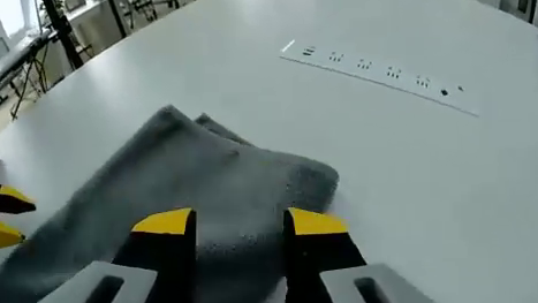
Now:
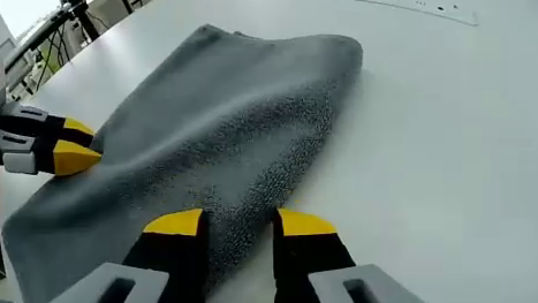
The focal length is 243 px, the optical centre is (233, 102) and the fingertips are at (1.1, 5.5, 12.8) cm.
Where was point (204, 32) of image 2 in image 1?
[166, 118]
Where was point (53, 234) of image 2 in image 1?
out of view
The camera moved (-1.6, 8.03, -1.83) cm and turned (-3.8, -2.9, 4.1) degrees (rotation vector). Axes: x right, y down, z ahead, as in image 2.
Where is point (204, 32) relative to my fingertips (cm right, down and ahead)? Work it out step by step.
Same point in image 1: (166, 118)
Lens distortion: small
Corrected for the turn = (166, 118) rotated by (3.8, 2.9, -4.1) degrees = (180, 106)
Disparity in y = 106 - 32 = 74 px
Pixels from centre = 106 - 102 = 4 px
Depth = (focal length · move down - pixels from centre · move ahead) / disparity = (243 · 8.03 - 4 · (-1.83)) / 74 = (1951.29 - (-7.32)) / 74 = 1958.61 / 74 = 26.5 cm
Right of the camera ≈ -3.3 cm
Down from the camera ≈ -7.8 cm
Offset = (right, down, depth) - fingertips = (-3.3, -7.8, 26.5) - (1.1, 5.5, 12.8) = (-4.4, -13.3, 13.7) cm
Between the fingers? no
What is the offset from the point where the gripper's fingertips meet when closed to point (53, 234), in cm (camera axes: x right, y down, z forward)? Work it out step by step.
Same point in image 1: out of view, so can't triangulate
Estimated depth ≈ 13.4 cm
Right of the camera ≈ -14.7 cm
Down from the camera ≈ 10.8 cm
Offset = (right, down, depth) - fingertips = (-14.7, 10.8, 13.4) - (1.1, 5.5, 12.8) = (-15.8, 5.3, 0.6) cm
Between the fingers? no
